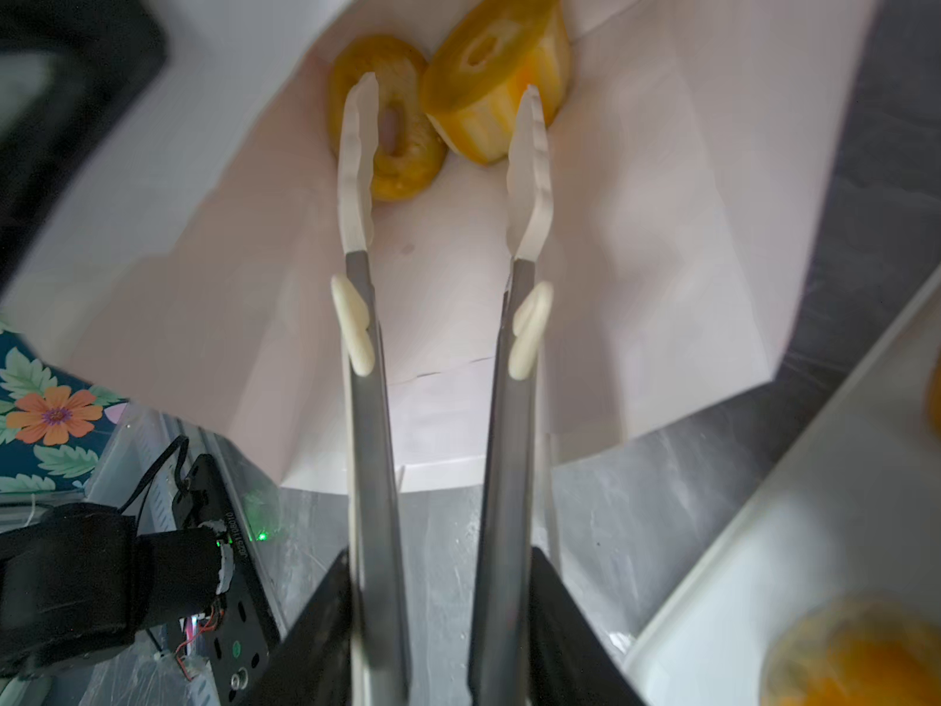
In this image, the white tray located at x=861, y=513 sits on the gripper's right.
Depth-wise, along the approach, the white tray lies in front of the fingers by 3.8 cm.
